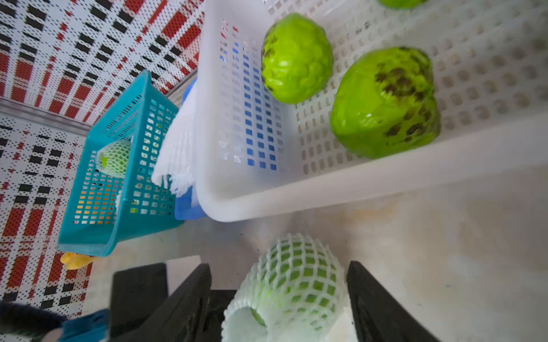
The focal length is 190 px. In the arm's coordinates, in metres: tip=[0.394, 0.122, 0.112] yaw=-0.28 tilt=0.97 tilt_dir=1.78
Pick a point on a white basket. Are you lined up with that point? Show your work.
White basket: at (484, 39)
Going straight down, the gripper lands at: (316, 268)
Offset right in the image ≈ 0.129 m
Offset up in the image ≈ 0.151 m
Image right, in the arm's axes = (cos(yaw), sin(yaw)) = (cos(-0.28), sin(-0.28)) = (0.961, -0.276)
Image up, in the arm's axes = (-sin(yaw), cos(yaw)) = (0.276, 0.961)
Move = offset right × image right + offset up × image up = 0.129 × (0.961, -0.276) + 0.151 × (0.276, 0.961) = (0.166, 0.110) m
New position = tip + move = (0.394, 0.122) + (0.166, 0.110) = (0.560, 0.232) m
Length of the move = √(0.166² + 0.110²) = 0.199 m
Lined up (within 0.02 m)? 0.199 ≥ 0.02, so no
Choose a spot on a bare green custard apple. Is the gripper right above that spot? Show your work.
Bare green custard apple: at (297, 51)
Going straight down, the gripper lands at: (316, 268)
Offset right in the image ≈ 0.004 m
Offset up in the image ≈ 0.164 m
Image right, in the arm's axes = (cos(yaw), sin(yaw)) = (cos(-0.28), sin(-0.28)) = (0.961, -0.276)
Image up, in the arm's axes = (-sin(yaw), cos(yaw)) = (0.276, 0.961)
Move = offset right × image right + offset up × image up = 0.004 × (0.961, -0.276) + 0.164 × (0.276, 0.961) = (0.049, 0.157) m
New position = tip + move = (0.394, 0.122) + (0.049, 0.157) = (0.443, 0.279) m
Length of the move = √(0.049² + 0.157²) = 0.164 m
Lined up (within 0.02 m)? 0.164 ≥ 0.02, so no
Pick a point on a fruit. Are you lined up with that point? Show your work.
Fruit: at (385, 115)
Going straight down, the gripper lands at: (316, 268)
Offset right in the image ≈ 0.059 m
Offset up in the image ≈ 0.081 m
Image right, in the arm's axes = (cos(yaw), sin(yaw)) = (cos(-0.28), sin(-0.28)) = (0.961, -0.276)
Image up, in the arm's axes = (-sin(yaw), cos(yaw)) = (0.276, 0.961)
Move = offset right × image right + offset up × image up = 0.059 × (0.961, -0.276) + 0.081 × (0.276, 0.961) = (0.079, 0.062) m
New position = tip + move = (0.394, 0.122) + (0.079, 0.062) = (0.473, 0.184) m
Length of the move = √(0.079² + 0.062²) = 0.100 m
Lined up (within 0.02 m)? 0.100 ≥ 0.02, so no
